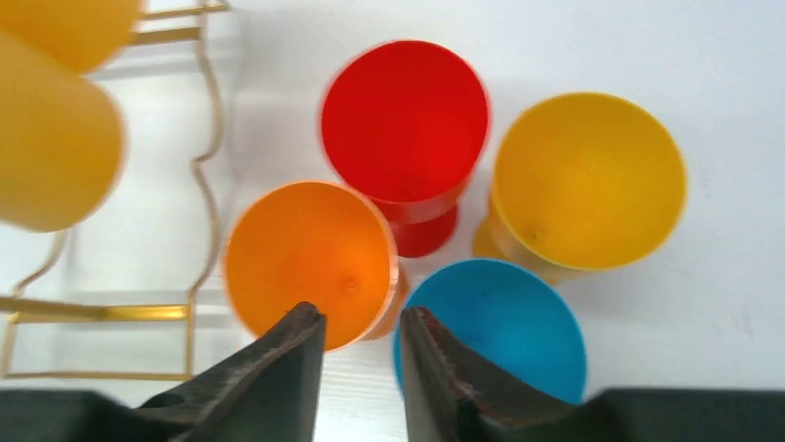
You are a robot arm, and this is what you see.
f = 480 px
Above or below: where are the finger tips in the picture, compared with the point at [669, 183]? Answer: Below.
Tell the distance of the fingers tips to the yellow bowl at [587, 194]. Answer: 19.1 cm.
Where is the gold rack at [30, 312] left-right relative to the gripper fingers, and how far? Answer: Left by 20.7 cm.
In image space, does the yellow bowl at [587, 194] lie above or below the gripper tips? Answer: Above.
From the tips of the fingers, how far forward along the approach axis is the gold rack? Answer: 7.7 cm.
